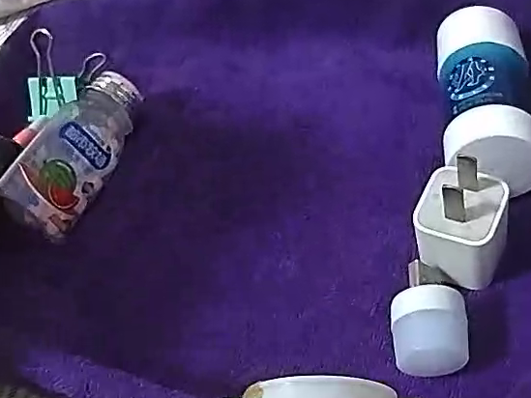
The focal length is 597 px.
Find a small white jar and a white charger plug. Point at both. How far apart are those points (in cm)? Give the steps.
Small white jar: pixel (429, 328), depth ≈ 17.1 cm
White charger plug: pixel (458, 227), depth ≈ 17.8 cm
Difference in the image plane ≈ 3.1 cm
Depth difference = 17.8 - 17.1 = 0.7 cm
Straight-line distance = √(difference in the image plane² + depth difference²) = √(3.1² + 0.7²) = 3.2 cm
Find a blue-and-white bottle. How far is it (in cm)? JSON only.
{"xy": [488, 100], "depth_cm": 19.3}
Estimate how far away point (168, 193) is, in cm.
25.4
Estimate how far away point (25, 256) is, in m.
0.257
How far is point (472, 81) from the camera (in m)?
0.201
